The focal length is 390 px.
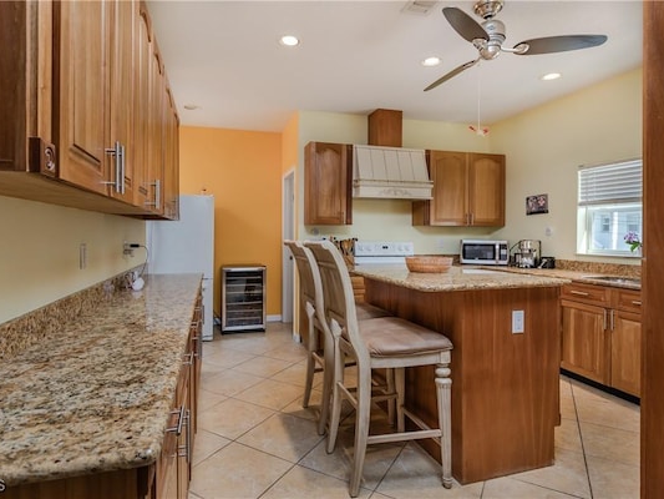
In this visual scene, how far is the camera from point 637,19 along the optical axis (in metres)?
2.60

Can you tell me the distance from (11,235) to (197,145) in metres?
4.20

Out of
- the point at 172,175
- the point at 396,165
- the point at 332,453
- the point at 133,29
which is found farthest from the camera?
the point at 396,165

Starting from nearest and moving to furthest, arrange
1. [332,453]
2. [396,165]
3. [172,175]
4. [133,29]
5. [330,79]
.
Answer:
[133,29] < [332,453] < [172,175] < [330,79] < [396,165]

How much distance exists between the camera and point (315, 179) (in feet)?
13.5

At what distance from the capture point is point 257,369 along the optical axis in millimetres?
3522

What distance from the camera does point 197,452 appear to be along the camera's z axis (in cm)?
219

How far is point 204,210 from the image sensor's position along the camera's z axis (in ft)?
14.8

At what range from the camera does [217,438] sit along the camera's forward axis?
2324 mm

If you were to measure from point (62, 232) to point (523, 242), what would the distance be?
14.3 ft

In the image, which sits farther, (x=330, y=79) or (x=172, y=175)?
(x=330, y=79)

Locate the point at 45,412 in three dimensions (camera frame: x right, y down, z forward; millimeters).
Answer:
(-579, 329, 775)

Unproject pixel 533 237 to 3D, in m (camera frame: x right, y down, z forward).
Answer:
(2.29, -0.13, 4.48)

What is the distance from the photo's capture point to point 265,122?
493 centimetres

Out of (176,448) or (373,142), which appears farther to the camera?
(373,142)

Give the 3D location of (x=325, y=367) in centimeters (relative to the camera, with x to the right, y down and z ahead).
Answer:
(-4, 72, 239)

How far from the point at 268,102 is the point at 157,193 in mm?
2411

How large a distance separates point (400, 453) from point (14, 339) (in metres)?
1.91

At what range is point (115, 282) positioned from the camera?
95.3 inches

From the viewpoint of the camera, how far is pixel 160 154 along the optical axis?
229 centimetres

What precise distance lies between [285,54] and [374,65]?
748 mm

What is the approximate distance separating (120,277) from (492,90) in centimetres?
371

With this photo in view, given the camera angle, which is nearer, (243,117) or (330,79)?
(330,79)
